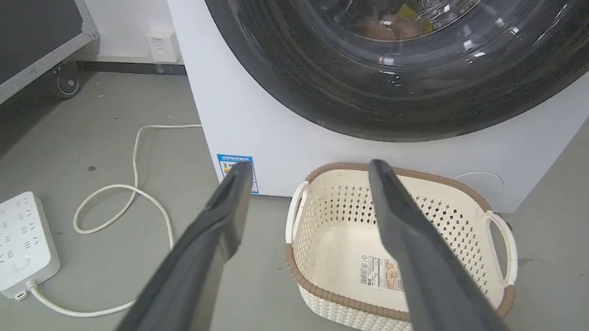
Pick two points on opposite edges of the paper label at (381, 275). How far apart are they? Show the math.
Actual size ≈ 5.4 cm
Edge pixels: (379, 288), (384, 258)
Size in the image = √((384 − 379)² + (288 − 258)²) = 30 px
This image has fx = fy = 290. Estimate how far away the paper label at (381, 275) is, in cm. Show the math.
Depth = focal length × actual size / size in the image = 290 × 5.4 / 30 = 52.2 cm
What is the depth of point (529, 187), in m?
0.54
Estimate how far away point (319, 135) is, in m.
0.50
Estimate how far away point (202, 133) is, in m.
0.83
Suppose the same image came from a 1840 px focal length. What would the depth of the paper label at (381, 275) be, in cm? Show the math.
Depth = focal length × actual size / size in the image = 1840 × 5.4 / 30 = 331.2 cm
